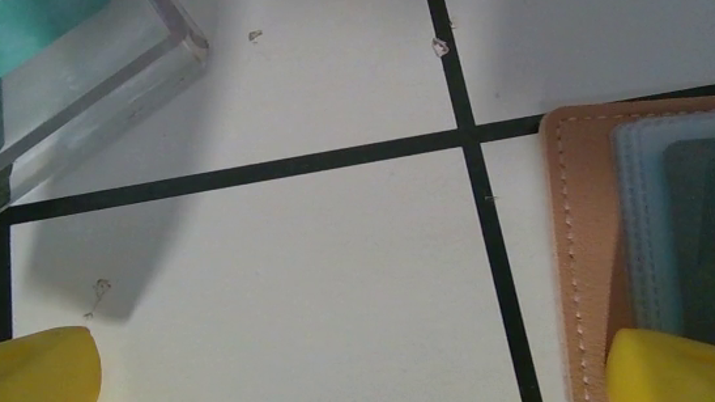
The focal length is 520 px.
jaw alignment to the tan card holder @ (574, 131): 46 millimeters to the right, 32 millimeters up
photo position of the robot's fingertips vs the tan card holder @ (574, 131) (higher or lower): lower
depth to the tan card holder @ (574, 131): 106 millimeters
